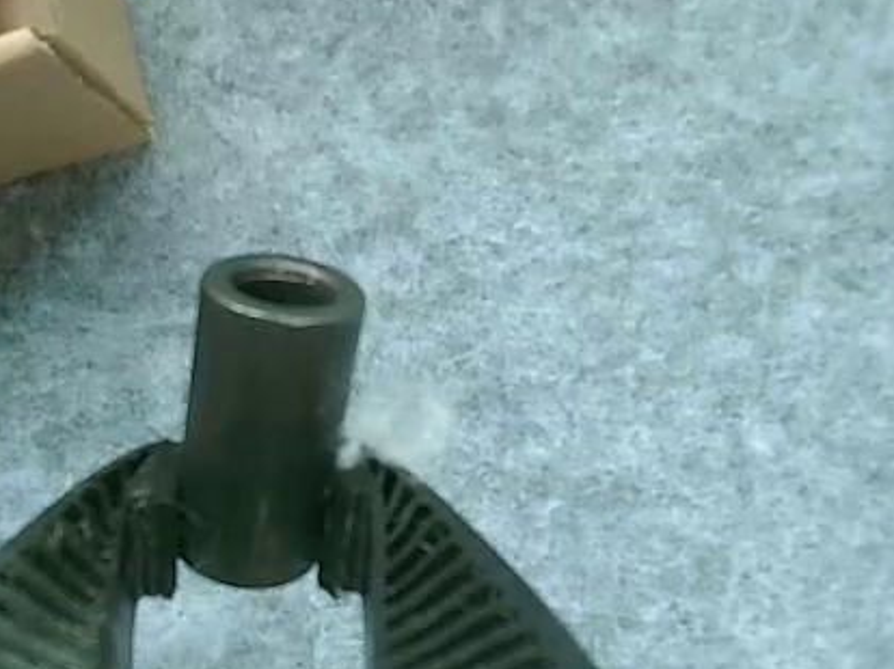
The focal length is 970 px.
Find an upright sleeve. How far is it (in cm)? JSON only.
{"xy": [273, 415], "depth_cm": 11.1}
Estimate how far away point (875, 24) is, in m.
0.173
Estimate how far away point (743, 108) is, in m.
0.175
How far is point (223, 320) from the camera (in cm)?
10.9
